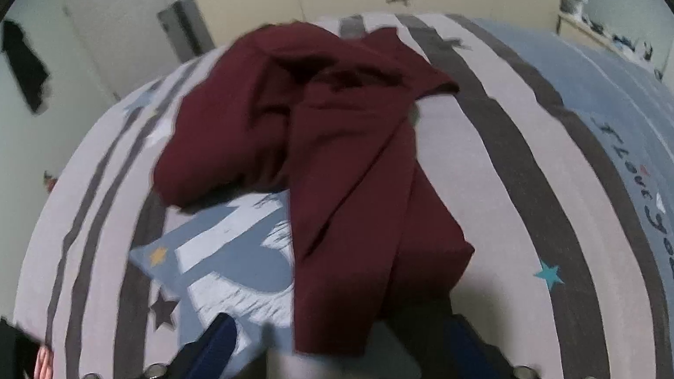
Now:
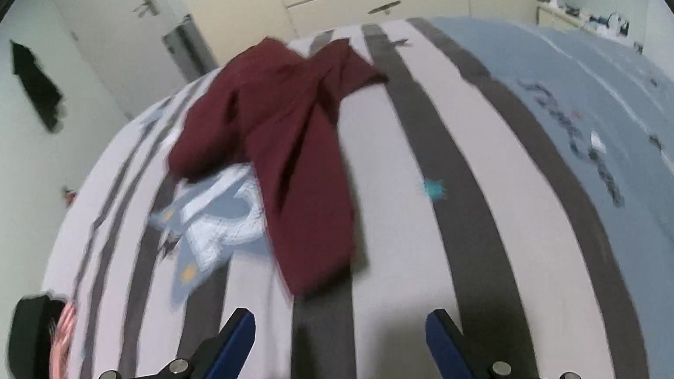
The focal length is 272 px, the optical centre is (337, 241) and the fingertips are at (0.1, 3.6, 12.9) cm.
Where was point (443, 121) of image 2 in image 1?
[539, 164]
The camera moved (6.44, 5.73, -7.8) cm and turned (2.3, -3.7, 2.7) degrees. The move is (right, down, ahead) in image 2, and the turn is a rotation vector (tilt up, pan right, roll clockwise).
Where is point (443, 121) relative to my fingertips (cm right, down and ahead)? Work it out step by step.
In image 1: (539, 164)
Lens distortion: too large to triangulate
Estimated depth ≈ 23.7 cm
Right of the camera ≈ 10.6 cm
Down from the camera ≈ -11.9 cm
From the fingertips = (right, down, depth) − fingertips = (10.6, -11.9, 23.7) − (0.1, 3.6, 12.9) = (10.5, -15.5, 10.8) cm
Is that point where the fingertips would close? no
